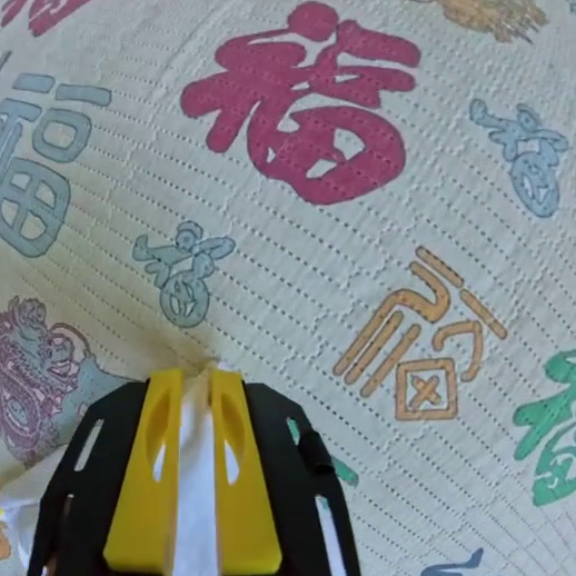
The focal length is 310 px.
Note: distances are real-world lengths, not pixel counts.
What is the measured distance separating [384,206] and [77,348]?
0.182 meters

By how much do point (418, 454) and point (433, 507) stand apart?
36 millimetres

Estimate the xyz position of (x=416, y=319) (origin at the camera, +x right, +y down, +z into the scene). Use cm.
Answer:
(5.8, 1.1, 14.1)

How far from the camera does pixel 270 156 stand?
0.149m

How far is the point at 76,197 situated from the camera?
0.158 meters

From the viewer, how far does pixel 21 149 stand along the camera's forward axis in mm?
164

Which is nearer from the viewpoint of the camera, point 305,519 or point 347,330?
point 305,519

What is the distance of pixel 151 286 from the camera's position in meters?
0.152

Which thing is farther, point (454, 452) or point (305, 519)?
point (454, 452)

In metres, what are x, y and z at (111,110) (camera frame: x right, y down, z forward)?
(-0.093, -0.113, 0.158)

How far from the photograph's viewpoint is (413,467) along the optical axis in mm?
138

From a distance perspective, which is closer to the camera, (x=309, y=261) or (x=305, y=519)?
(x=305, y=519)

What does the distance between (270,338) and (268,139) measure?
0.312 feet

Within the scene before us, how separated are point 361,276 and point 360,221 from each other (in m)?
0.024

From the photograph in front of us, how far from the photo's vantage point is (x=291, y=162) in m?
0.148

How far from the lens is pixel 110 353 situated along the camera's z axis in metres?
0.154

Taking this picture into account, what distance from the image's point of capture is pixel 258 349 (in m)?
0.147

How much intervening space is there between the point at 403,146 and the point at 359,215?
4.2cm

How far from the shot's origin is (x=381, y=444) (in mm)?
140

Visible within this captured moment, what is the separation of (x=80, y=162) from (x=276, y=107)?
0.115 m

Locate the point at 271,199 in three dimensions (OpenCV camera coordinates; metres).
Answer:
(-0.006, -0.041, 0.148)
